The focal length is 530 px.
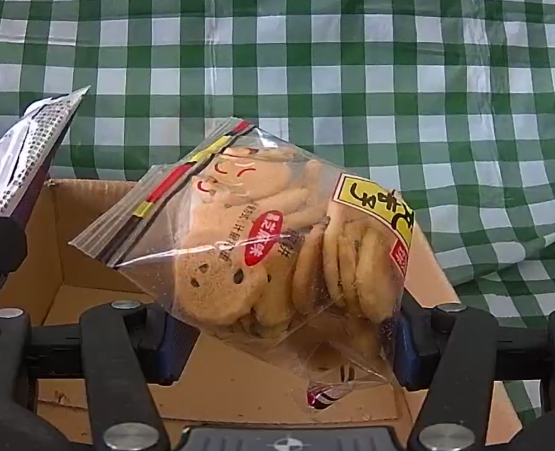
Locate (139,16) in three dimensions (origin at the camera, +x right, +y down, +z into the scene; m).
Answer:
(-0.161, -0.237, 0.570)

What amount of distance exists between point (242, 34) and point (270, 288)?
1.750 feet

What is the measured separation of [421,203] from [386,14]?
22.0 cm

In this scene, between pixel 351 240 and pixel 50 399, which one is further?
pixel 50 399

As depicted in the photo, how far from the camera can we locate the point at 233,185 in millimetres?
111

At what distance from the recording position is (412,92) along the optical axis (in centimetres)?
59.3

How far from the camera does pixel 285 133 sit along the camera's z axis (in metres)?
0.600

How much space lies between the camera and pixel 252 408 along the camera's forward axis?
1.129ft

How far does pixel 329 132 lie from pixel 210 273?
0.521 m

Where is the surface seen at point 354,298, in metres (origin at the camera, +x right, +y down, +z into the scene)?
(0.015, 0.014, 0.102)

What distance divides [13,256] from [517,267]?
20.07 inches

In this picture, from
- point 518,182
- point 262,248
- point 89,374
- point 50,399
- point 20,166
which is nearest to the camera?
point 89,374

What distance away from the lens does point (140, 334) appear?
0.098 meters

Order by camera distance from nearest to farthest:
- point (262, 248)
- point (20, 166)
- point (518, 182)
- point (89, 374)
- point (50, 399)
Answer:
point (89, 374) → point (262, 248) → point (20, 166) → point (50, 399) → point (518, 182)

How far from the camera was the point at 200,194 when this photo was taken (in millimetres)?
110

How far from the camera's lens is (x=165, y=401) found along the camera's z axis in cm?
34.2

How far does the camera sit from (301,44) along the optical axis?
0.580 m

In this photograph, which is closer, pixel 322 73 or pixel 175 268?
pixel 175 268

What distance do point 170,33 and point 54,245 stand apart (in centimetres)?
29.6

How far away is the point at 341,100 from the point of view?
0.597 meters

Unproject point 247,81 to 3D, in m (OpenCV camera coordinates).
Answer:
(-0.035, -0.162, 0.592)

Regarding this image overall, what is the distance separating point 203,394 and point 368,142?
36.2 cm

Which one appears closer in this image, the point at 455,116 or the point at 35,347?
the point at 35,347
